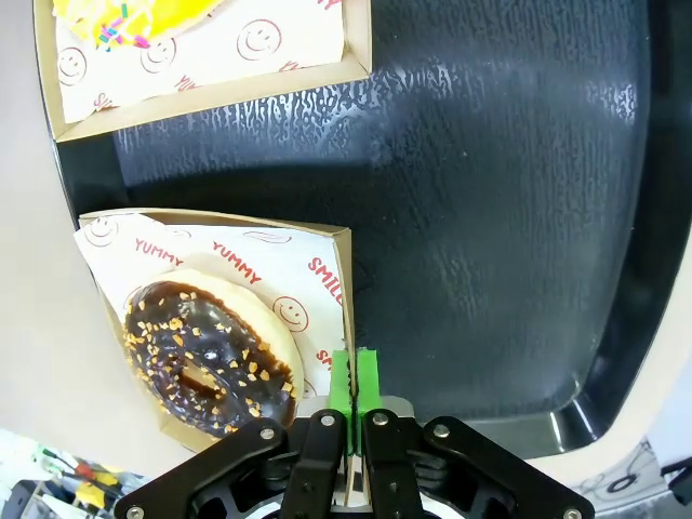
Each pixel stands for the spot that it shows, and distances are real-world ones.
Between the spot at column 518, row 32 and the spot at column 406, row 290, the distance is 12.5 cm.
Between the spot at column 650, row 67 and the spot at column 138, row 395, the distance is 36.3 cm.
Between the spot at column 569, row 271 and the spot at column 601, row 172, the distance is 5.2 cm.
The spot at column 569, row 271 sits deeper in the scene than the spot at column 601, row 172, by 2.6 cm.
Between the spot at column 600, row 285 and the spot at column 138, row 395, the one that lies farther from the camera is the spot at column 138, row 395.
The range from the camera to the spot at column 650, row 67 is 12.1 cm.
Comparing the spot at column 518, row 32 and the spot at column 406, row 290, the more distant object is the spot at column 406, row 290.
